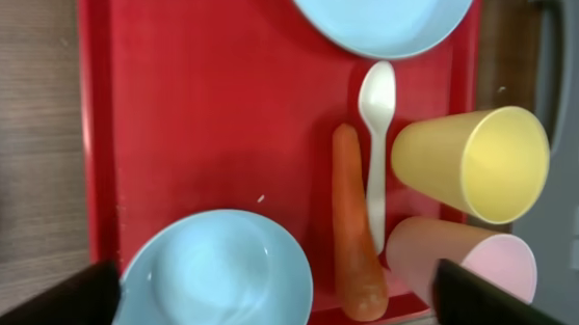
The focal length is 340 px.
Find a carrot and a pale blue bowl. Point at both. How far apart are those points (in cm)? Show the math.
Carrot: at (360, 278), depth ≈ 24.8 cm
Pale blue bowl: at (217, 280), depth ≈ 24.5 cm
Offset in the image plane ≈ 10.4 cm
Depth offset = 24.8 - 24.5 = 0.3 cm
Distance = √(offset in the image plane² + depth offset²) = √(10.4² + 0.3²) = 10.4 cm
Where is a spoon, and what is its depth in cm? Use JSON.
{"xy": [376, 104], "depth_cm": 26.6}
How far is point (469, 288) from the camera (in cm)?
7.7
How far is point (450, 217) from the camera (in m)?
0.303
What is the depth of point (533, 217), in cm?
31.9
